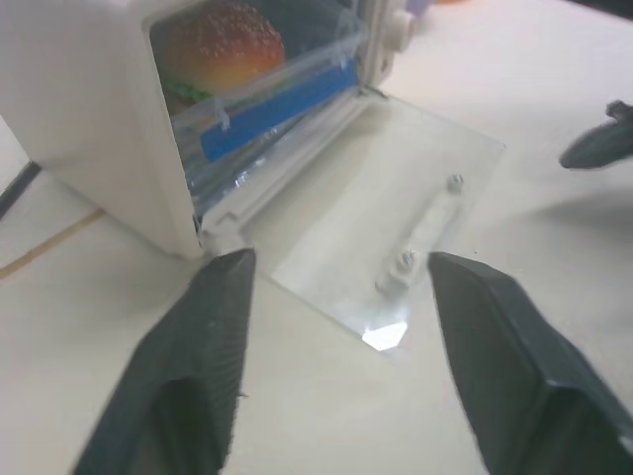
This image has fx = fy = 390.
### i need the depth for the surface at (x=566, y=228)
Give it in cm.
30.3 cm

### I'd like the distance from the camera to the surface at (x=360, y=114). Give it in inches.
14.5 in

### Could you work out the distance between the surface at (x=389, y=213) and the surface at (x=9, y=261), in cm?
28.3 cm

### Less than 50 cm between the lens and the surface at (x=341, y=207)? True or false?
true

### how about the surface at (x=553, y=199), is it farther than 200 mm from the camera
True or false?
true

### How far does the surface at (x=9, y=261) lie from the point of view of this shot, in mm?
278 mm

